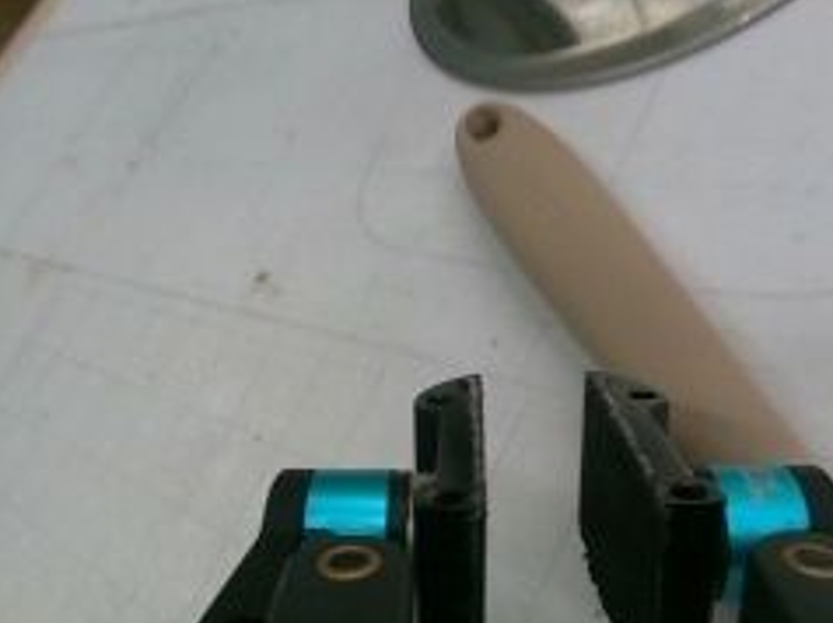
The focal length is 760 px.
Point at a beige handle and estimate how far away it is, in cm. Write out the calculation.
Location: (582, 250)
Endpoints: (574, 335), (662, 266)
Span in the image = √((662 − 574)² + (335 − 266)²) = 112 px
Actual span ≈ 2.1 cm
Depth = focal length × actual span ÷ span in the image = 760 × 2.1 ÷ 112 = 14.2 cm
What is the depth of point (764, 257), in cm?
13.7
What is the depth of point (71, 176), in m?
0.306
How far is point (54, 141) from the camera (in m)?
0.334
